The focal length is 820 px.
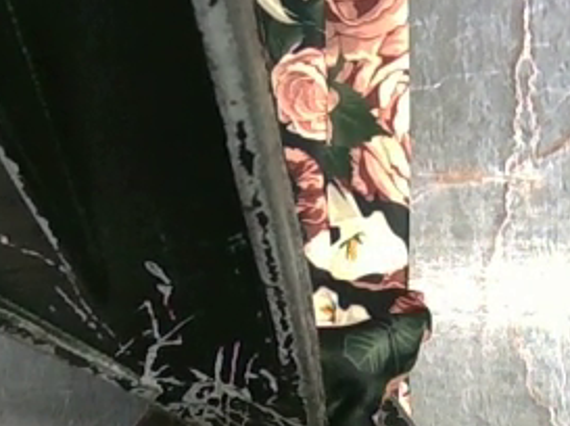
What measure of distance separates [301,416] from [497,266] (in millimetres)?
66

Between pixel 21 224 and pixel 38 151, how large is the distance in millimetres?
11

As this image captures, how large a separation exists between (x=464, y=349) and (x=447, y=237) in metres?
0.02

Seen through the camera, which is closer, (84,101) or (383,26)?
(84,101)

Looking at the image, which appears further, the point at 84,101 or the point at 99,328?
the point at 99,328

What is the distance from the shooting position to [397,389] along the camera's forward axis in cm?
13.5

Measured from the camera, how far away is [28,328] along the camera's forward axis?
0.10m

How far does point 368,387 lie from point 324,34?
0.06 meters

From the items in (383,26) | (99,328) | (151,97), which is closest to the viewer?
(151,97)

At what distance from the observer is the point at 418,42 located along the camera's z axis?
0.17m

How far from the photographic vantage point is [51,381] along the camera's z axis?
157 mm

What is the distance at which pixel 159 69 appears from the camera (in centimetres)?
7.1

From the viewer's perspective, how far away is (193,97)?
0.239ft

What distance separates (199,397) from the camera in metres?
0.10

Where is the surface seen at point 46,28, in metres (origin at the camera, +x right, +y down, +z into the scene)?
(-0.019, -0.015, 0.069)

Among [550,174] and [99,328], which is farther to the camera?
[550,174]

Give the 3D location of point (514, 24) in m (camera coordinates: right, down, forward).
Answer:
(0.047, -0.038, 0.171)

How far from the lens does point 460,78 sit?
0.553 feet

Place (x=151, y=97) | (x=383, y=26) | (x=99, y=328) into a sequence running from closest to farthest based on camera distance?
(x=151, y=97), (x=99, y=328), (x=383, y=26)

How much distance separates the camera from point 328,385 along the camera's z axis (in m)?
0.12

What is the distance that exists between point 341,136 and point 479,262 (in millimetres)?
40

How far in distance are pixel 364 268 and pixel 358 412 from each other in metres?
0.02

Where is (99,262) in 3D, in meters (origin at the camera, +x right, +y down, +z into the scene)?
(-0.020, 0.005, 0.090)
